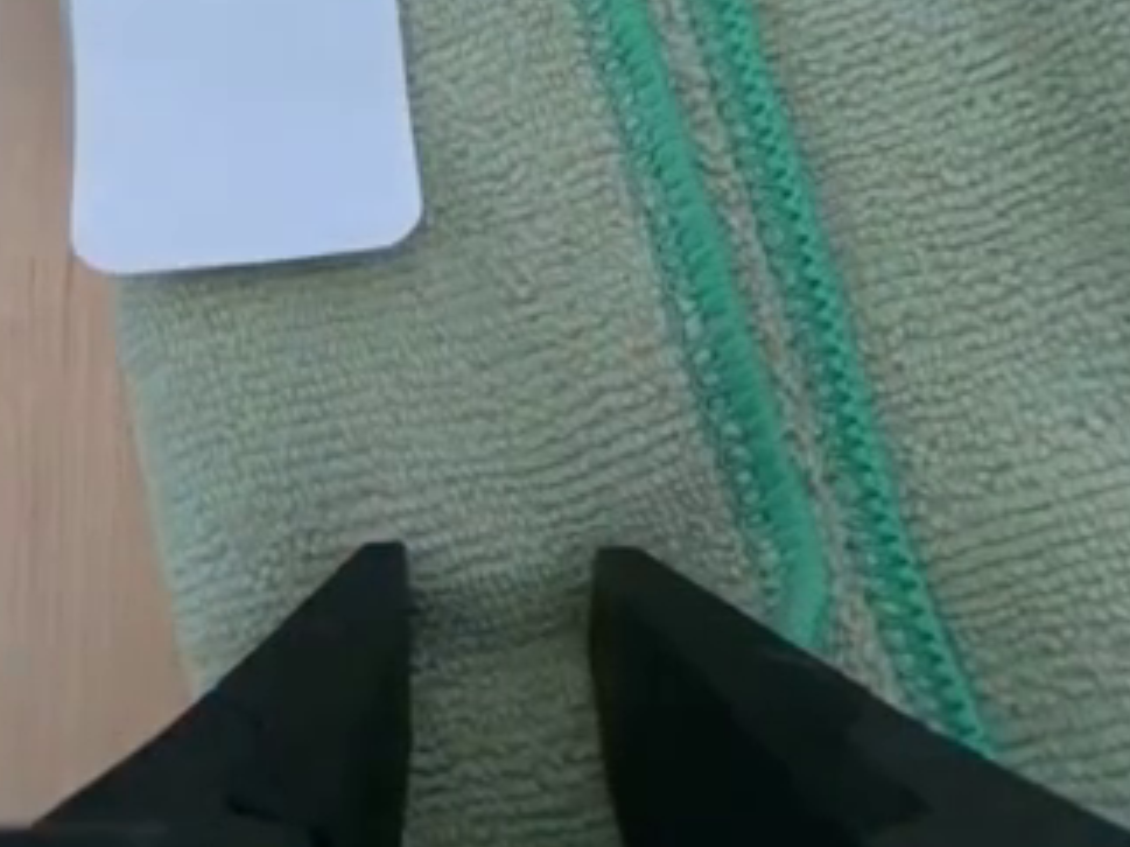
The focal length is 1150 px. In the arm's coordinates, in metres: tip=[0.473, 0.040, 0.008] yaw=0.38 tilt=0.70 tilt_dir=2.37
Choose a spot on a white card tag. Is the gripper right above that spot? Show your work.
White card tag: pixel (243, 64)
Going straight down, the gripper lands at: (521, 639)
Offset right in the picture ≈ -0.029 m
Offset up in the picture ≈ 0.065 m
Picture right, in the arm's axes = (cos(yaw), sin(yaw)) = (cos(0.38), sin(0.38)) = (0.929, 0.371)
Picture up, in the arm's axes = (-sin(yaw), cos(yaw)) = (-0.371, 0.929)
Move = offset right × picture right + offset up × picture up = -0.029 × (0.929, 0.371) + 0.065 × (-0.371, 0.929) = (-0.051, 0.050) m
Target = tip + move = (0.473, 0.040) + (-0.051, 0.050) = (0.422, 0.090) m
Length of the move = √((-0.051)² + 0.050²) = 0.071 m
Lined up (within 0.02 m)? 0.071 ≥ 0.02, so no
